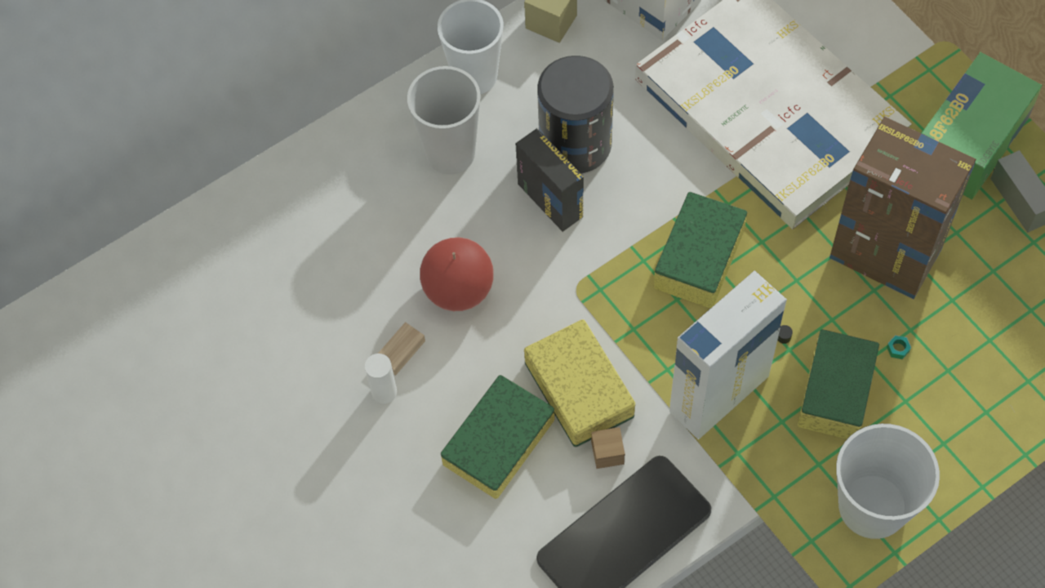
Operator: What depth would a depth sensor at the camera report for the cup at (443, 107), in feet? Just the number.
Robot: 6
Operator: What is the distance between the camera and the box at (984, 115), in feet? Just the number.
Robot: 6
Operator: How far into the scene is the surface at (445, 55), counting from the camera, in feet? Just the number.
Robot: 6
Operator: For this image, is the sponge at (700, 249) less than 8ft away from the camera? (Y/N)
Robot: Y
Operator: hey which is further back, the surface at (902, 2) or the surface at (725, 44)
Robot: surface at (902, 2)
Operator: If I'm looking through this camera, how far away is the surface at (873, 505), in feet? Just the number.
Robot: 5
